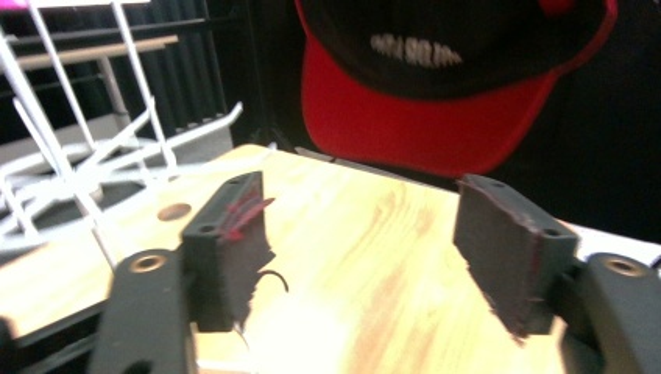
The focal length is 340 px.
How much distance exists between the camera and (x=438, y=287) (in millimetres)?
368

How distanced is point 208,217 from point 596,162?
2.909ft

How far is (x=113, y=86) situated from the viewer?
4.980 ft

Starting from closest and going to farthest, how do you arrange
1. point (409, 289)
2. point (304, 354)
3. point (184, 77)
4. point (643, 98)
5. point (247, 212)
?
1. point (247, 212)
2. point (304, 354)
3. point (409, 289)
4. point (643, 98)
5. point (184, 77)

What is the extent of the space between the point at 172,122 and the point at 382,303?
7.760 ft

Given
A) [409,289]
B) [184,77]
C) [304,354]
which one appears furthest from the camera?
[184,77]

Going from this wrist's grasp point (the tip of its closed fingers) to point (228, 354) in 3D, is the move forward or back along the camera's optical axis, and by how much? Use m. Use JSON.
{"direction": "forward", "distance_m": 0.193}

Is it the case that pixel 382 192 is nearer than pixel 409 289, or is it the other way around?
pixel 409 289

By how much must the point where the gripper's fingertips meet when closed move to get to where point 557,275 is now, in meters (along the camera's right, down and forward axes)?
(0.039, 0.011, -0.041)

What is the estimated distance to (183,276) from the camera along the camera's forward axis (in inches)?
2.65

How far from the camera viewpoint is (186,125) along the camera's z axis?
243.8 cm

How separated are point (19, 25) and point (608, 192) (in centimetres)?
203.5

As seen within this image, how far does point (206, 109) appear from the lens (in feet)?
8.366

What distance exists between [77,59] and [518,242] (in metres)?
1.327

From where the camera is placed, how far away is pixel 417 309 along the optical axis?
0.345m

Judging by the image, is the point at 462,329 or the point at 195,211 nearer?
the point at 462,329

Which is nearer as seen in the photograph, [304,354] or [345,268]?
[304,354]

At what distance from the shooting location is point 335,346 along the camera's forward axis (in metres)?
0.311

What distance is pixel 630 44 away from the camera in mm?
611

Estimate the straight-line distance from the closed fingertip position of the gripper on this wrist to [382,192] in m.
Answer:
0.435

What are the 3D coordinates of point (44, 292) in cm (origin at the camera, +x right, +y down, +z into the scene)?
(-32.3, 11.8, 37.9)

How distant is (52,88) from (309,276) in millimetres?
1946

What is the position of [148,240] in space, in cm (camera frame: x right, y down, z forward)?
(-24.4, 7.1, 45.3)

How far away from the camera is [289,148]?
1.648 m

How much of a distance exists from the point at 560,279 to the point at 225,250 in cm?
7.2

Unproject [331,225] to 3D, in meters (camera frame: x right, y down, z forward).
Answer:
(0.001, 0.052, 0.471)

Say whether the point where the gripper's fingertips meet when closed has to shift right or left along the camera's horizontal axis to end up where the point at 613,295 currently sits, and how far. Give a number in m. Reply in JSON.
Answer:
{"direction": "right", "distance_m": 0.040}
